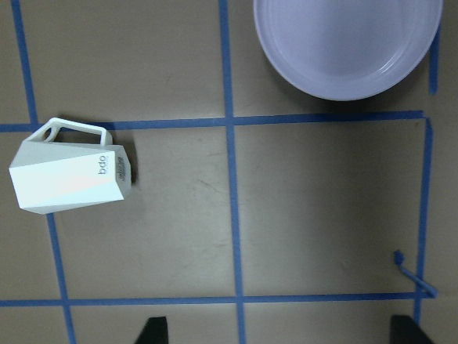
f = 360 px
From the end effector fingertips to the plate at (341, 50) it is 34.4 cm.
